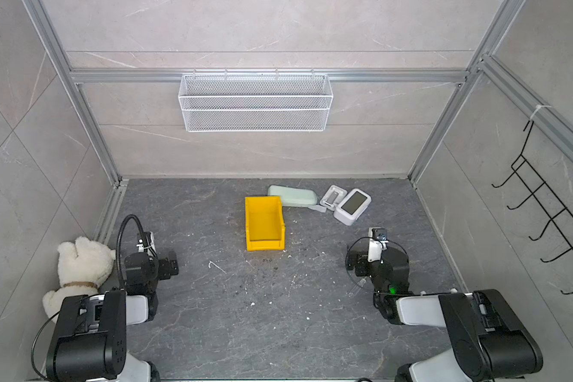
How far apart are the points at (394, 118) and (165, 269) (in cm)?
89.1
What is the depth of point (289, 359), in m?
0.814
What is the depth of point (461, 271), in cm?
103.0
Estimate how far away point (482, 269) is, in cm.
93.7
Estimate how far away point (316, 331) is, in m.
0.861
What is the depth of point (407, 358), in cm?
81.9
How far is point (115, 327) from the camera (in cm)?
46.9
